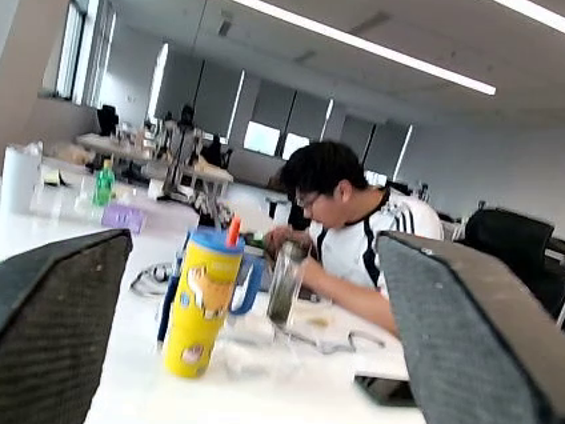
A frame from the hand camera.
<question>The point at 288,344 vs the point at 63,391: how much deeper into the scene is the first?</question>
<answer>694 millimetres</answer>
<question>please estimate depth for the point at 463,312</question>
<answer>65 millimetres</answer>
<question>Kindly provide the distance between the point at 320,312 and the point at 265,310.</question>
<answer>178 millimetres</answer>
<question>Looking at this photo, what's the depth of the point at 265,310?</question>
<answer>848 millimetres</answer>
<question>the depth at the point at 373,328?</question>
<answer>978 millimetres</answer>
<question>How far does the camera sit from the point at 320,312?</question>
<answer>970 millimetres</answer>
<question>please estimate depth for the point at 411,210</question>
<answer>1107 millimetres</answer>
